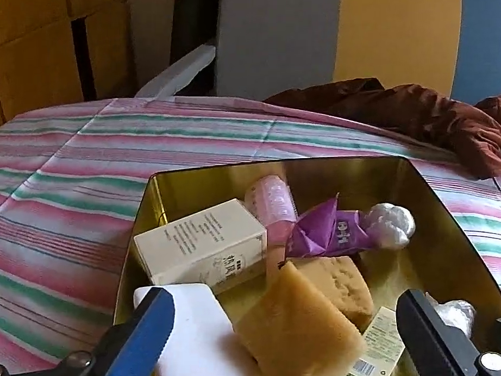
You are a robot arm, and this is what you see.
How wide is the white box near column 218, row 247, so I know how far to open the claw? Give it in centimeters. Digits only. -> 6.7
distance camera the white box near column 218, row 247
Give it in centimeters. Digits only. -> 24.4
